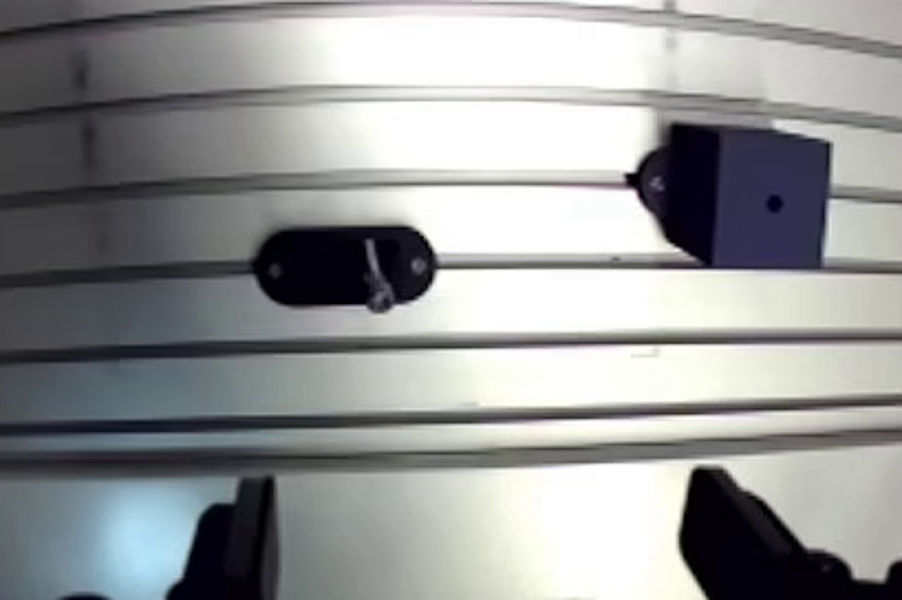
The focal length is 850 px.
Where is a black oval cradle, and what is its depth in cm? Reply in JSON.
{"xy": [296, 270], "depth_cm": 48.1}
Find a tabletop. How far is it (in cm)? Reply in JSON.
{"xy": [508, 391], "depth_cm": 52.5}
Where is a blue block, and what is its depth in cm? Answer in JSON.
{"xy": [748, 190], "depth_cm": 40.6}
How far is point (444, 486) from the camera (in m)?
0.540
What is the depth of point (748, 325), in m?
0.508
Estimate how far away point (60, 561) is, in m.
0.555
